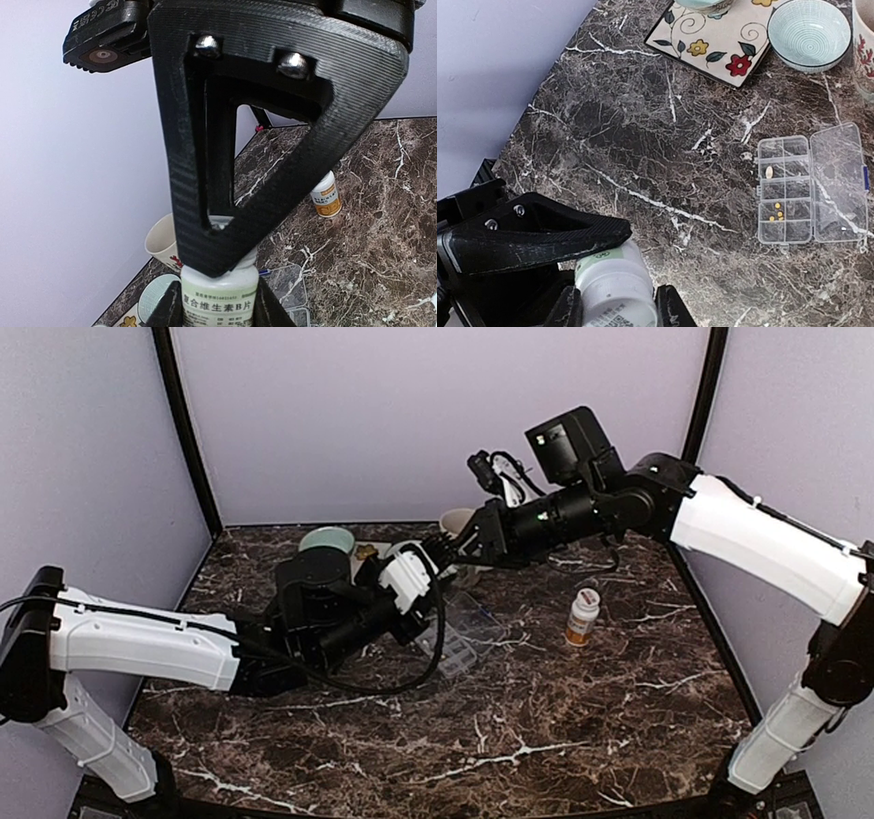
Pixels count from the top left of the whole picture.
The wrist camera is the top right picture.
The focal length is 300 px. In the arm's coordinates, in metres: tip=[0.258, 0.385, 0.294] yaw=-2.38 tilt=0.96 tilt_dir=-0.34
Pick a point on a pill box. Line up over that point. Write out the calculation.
Pill box: pixel (811, 183)
Where the gripper would land: (619, 299)
Gap right in the picture ≈ 0.091 m
Gap up in the picture ≈ 0.085 m
Picture right, in the arm's axes = (cos(yaw), sin(yaw)) = (cos(-2.38), sin(-2.38)) = (-0.724, -0.690)
Picture up, in the arm's axes = (-sin(yaw), cos(yaw)) = (0.690, -0.724)
Move = gap right × picture right + gap up × picture up = 0.091 × (-0.724, -0.690) + 0.085 × (0.690, -0.724) = (-0.007, -0.124) m
Target = tip + move = (0.258, 0.385) + (-0.007, -0.124) = (0.251, 0.261) m
Distance to move = √((-0.007)² + (-0.124)²) = 0.124 m
Lined up to begin with (within 0.02 m)? 0.124 ≥ 0.02, so no
